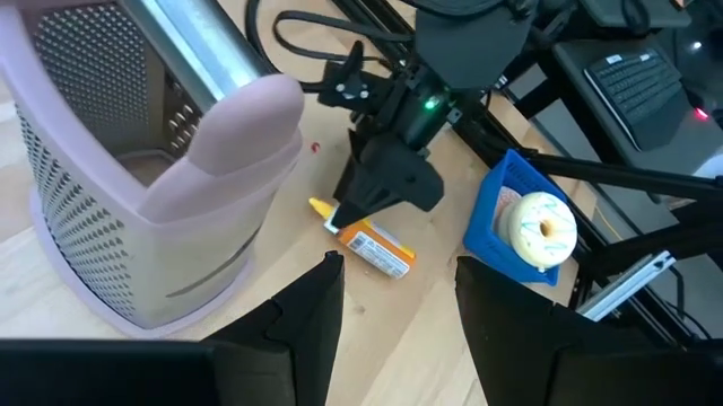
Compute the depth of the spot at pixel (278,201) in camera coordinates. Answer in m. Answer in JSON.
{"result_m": 0.364}

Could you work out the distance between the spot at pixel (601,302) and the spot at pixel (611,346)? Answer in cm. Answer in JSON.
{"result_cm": 53.9}

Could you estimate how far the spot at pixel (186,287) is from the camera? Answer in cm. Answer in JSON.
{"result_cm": 21.4}

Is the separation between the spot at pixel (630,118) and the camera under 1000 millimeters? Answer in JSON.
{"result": true}

